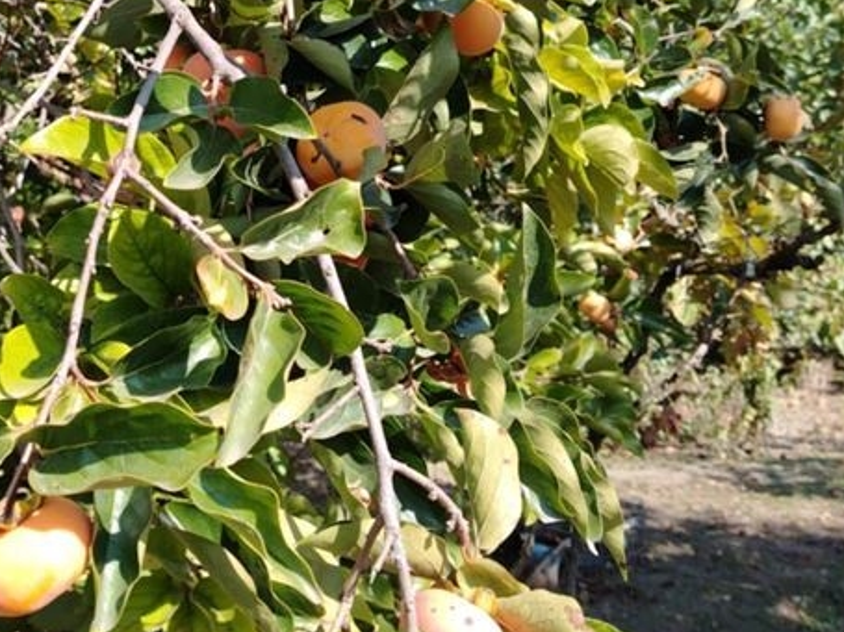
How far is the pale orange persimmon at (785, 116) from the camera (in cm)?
235.5
